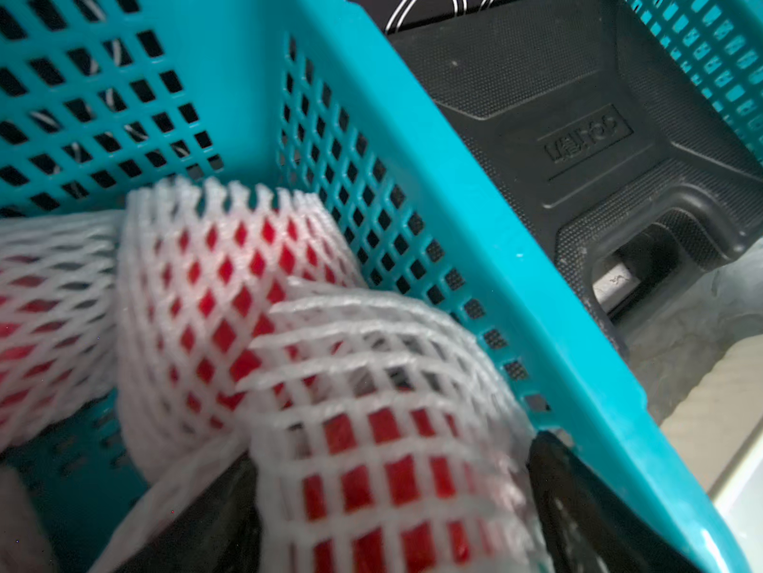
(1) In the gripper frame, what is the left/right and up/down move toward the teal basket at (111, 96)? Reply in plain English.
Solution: Correction is 0.11 metres left and 0.09 metres up.
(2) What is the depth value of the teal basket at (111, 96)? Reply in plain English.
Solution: Depth: 0.12 metres.
